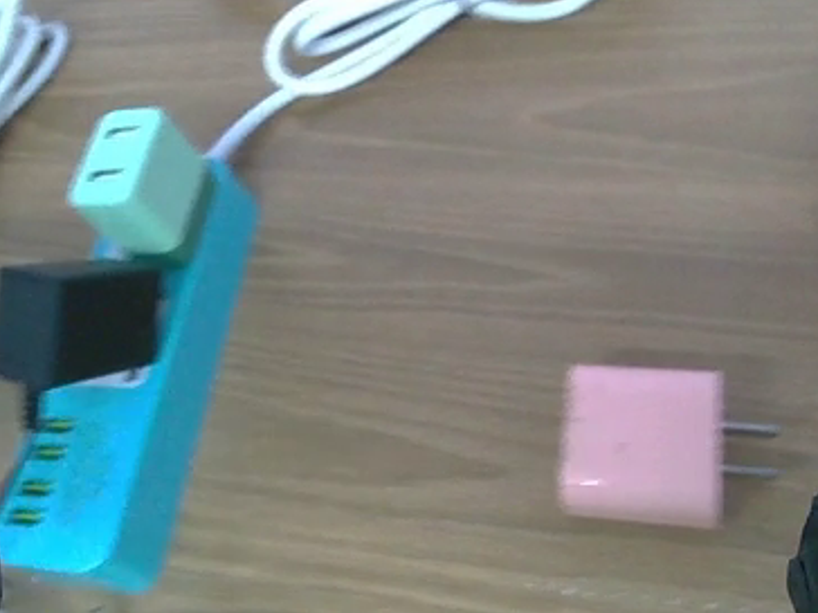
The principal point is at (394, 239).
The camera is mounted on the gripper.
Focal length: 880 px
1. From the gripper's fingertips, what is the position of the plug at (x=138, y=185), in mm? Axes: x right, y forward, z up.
(-84, 192, 51)
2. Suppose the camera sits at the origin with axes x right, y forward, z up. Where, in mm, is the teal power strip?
(-95, 283, -78)
